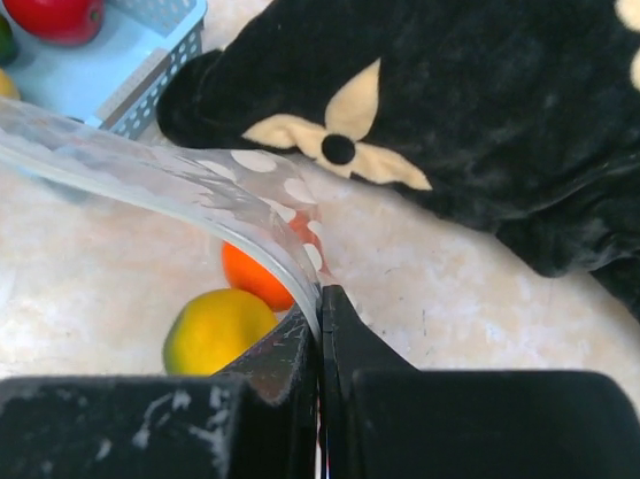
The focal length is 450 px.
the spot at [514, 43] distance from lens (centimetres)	28.8
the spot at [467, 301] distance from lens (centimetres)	42.0
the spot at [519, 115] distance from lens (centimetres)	30.4
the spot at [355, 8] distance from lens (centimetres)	30.3
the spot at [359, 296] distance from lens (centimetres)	40.8
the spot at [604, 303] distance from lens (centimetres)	43.7
